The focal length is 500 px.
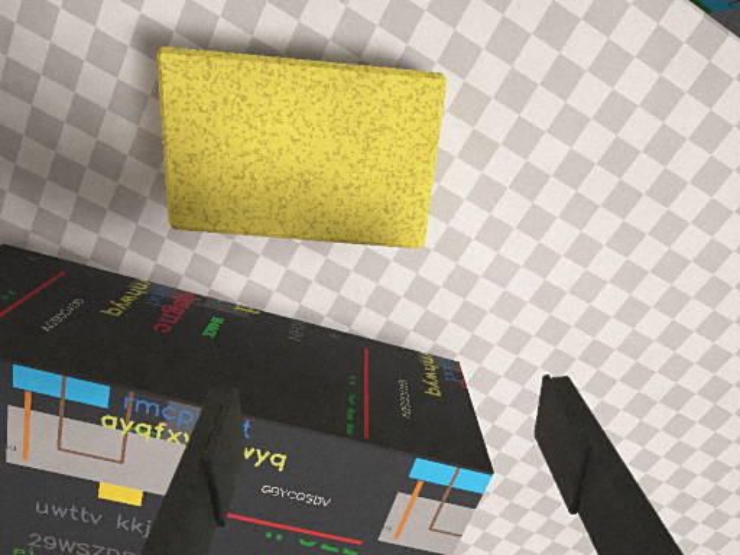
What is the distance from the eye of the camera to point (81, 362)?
166mm

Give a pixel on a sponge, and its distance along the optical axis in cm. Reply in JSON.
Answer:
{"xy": [298, 148], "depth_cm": 17.1}

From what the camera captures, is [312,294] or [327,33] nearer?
[327,33]

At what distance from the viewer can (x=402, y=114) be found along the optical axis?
167 millimetres

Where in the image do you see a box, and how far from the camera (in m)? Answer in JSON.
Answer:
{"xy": [140, 392], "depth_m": 0.162}

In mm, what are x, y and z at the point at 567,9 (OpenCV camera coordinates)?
(73, -99, 185)

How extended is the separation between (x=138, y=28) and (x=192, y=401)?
0.14m

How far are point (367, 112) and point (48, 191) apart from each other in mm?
143

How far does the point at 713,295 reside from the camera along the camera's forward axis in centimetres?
23.1

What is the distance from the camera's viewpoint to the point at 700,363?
0.24 meters

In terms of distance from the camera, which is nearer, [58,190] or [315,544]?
[315,544]

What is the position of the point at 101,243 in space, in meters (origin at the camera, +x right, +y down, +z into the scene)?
(-0.118, -0.015, 0.219)

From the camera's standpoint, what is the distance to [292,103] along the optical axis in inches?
6.51

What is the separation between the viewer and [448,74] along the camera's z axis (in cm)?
19.4

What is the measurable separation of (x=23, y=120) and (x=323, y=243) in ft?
0.42

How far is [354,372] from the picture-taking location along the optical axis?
0.21 m

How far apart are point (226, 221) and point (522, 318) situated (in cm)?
14.1

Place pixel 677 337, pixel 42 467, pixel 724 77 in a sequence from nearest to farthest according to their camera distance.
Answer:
pixel 42 467
pixel 724 77
pixel 677 337

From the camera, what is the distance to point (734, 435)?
10.33 inches
